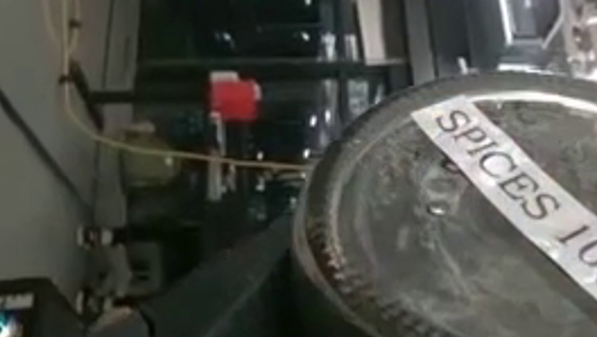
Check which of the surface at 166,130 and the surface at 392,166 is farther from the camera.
surface at 166,130
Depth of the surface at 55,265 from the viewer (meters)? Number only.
4.15
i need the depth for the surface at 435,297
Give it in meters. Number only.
0.08
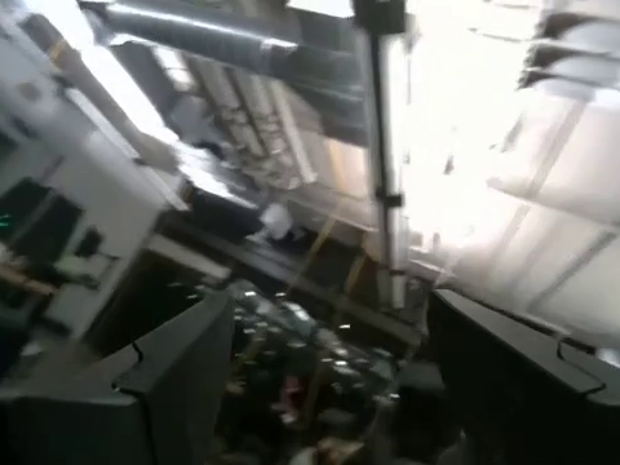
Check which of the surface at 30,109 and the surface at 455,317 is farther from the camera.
surface at 30,109
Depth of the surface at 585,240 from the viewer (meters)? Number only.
3.20
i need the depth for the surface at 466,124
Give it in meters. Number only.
2.75
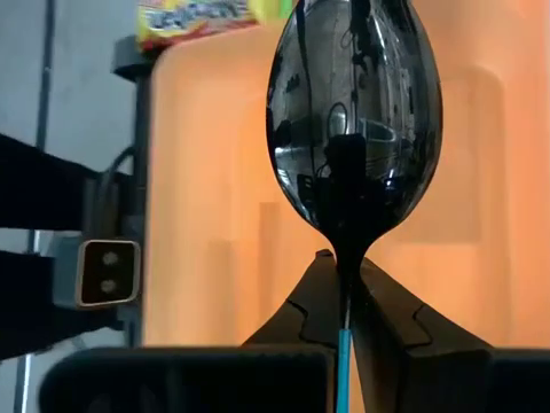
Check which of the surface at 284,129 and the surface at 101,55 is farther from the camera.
surface at 101,55
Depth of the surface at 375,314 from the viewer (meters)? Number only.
0.07
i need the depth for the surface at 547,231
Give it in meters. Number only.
0.17
